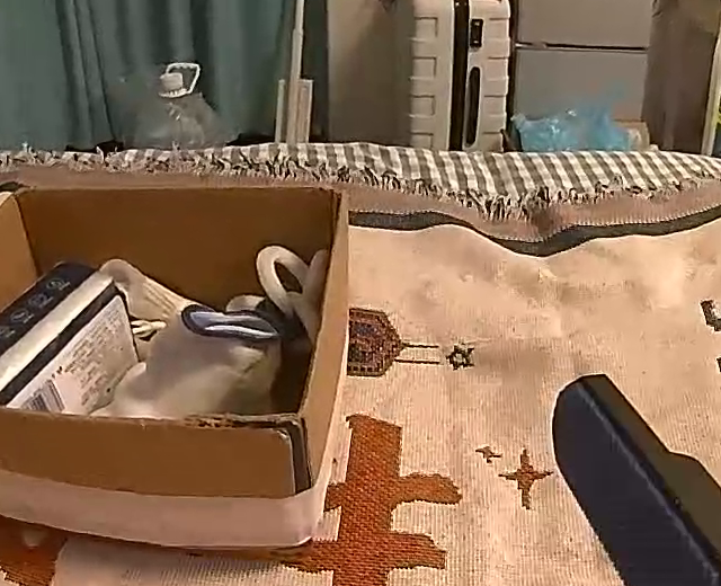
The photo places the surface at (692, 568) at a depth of 2.9 in.
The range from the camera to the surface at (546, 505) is 14.3 in.
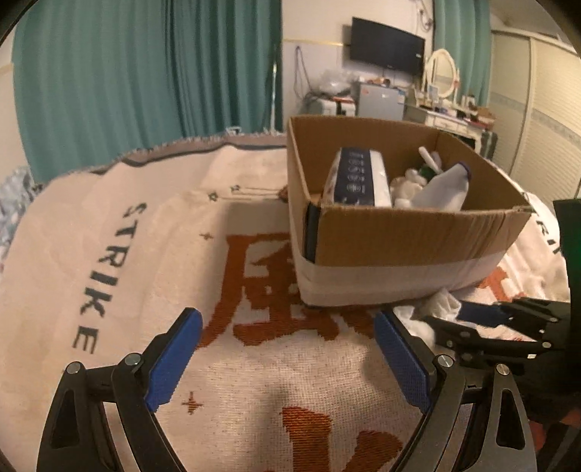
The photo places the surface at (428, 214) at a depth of 4.4 in.
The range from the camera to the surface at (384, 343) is 3.7 in.
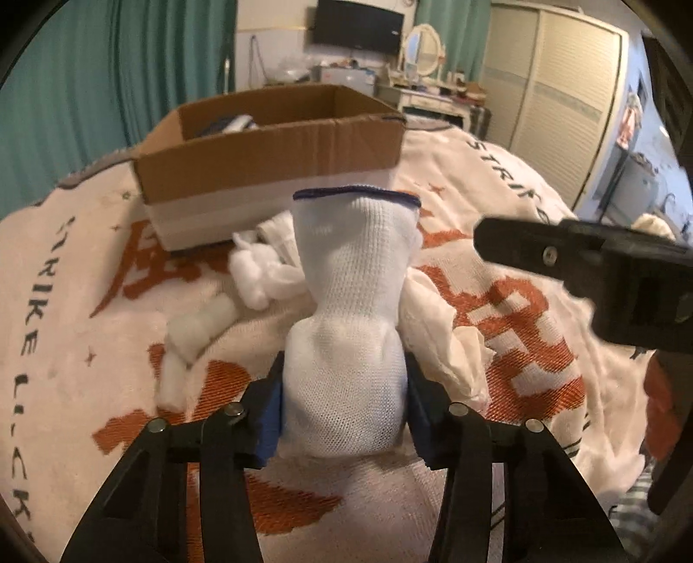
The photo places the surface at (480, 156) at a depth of 14.5 in.
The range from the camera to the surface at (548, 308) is 6.7 in.
